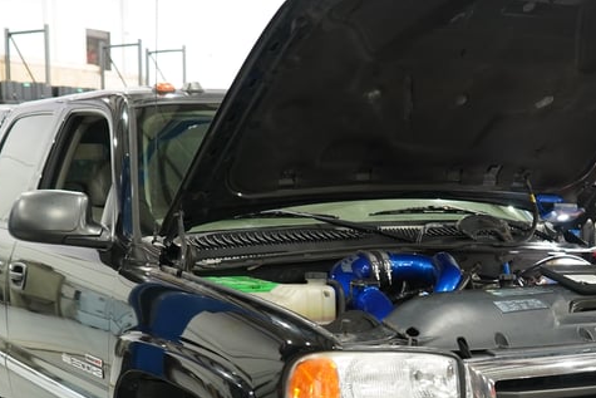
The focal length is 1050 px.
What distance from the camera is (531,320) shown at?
243cm

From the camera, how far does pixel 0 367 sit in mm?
3897

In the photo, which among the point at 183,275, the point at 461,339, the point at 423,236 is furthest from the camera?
the point at 423,236

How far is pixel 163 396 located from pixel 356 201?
94cm

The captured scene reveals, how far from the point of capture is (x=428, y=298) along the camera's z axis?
251 centimetres

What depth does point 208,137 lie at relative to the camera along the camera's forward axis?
2.82 m

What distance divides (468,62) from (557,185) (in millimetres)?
848

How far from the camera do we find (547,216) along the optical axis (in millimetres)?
3725

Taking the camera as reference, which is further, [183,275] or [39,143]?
[39,143]

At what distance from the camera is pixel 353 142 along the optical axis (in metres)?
3.26

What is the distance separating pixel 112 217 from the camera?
10.3ft

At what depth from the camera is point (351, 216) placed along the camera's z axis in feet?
11.1

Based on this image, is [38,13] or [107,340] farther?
[38,13]

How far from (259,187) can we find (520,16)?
2.97 feet

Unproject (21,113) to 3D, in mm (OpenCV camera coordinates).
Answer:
(-1055, -322, 4167)

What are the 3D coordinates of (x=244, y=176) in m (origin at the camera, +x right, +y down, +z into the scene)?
(-0.15, -0.06, 3.09)

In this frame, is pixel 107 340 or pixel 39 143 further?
pixel 39 143

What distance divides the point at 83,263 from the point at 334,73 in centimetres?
97

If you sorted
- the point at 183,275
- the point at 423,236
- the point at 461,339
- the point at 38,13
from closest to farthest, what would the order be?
the point at 461,339, the point at 183,275, the point at 423,236, the point at 38,13

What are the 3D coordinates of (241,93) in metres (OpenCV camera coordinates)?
(-0.14, -0.27, 2.74)

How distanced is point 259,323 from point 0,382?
1933 millimetres

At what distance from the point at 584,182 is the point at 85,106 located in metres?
1.74

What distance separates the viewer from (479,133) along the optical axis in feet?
11.3
